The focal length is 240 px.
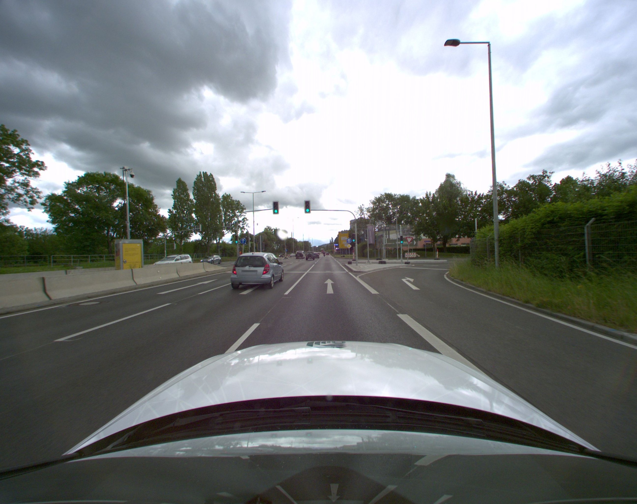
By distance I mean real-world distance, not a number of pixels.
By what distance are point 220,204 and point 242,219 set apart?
8.22 m

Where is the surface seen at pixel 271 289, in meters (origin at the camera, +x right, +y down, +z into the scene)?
(-2.20, 1.64, 10.30)

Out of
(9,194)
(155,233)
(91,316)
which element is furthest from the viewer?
(155,233)

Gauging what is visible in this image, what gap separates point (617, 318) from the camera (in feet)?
15.0

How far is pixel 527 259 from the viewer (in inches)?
373

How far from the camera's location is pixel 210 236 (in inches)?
2221

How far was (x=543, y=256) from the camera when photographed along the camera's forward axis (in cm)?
863

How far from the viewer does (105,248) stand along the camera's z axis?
38139 mm

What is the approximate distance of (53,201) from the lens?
1348 inches

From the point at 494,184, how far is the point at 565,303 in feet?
24.7

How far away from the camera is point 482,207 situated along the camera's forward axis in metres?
44.8

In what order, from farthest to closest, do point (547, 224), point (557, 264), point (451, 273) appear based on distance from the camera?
1. point (451, 273)
2. point (547, 224)
3. point (557, 264)

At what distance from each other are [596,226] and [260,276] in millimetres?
11274

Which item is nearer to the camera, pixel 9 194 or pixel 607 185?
pixel 607 185

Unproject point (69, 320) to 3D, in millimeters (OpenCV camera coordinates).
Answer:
(-5949, 1614, 5603)

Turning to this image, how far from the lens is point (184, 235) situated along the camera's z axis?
45301 mm

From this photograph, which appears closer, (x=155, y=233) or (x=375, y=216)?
(x=155, y=233)

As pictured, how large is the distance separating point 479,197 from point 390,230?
668 inches

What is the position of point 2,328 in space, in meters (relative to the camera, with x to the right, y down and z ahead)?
(-6.72, 1.62, 4.99)

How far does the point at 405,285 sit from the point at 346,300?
4514 millimetres

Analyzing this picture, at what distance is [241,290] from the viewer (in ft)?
32.4

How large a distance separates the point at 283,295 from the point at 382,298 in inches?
135

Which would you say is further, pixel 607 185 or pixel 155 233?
pixel 155 233
